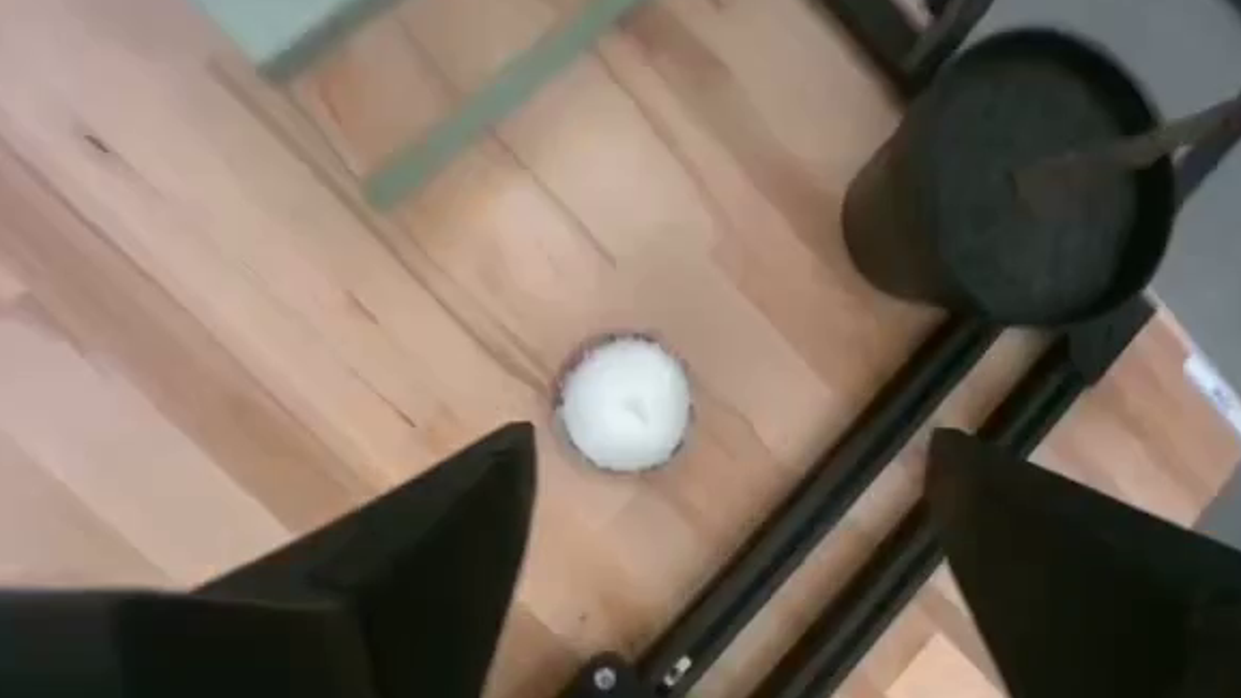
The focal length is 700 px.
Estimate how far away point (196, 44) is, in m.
0.292
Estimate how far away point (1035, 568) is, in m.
0.080
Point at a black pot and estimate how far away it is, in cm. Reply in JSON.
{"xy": [1035, 172], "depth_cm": 25.0}
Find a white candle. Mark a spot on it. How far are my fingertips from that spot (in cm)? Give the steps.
Where the fingertips would meet: pixel (734, 455), depth ≈ 10.9 cm
White candle: pixel (623, 402), depth ≈ 29.9 cm
Forward = object depth − fingertip depth = 29.9 − 10.9 = 19.0 cm
Right of the fingertips ≈ -2.9 cm
Down from the fingertips ≈ 1.0 cm
Straight-line distance = √(forward² + right² + down²) = √(19.0² + (-2.9)² + 1.0²) = 19.2 cm
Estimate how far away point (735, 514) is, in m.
0.337
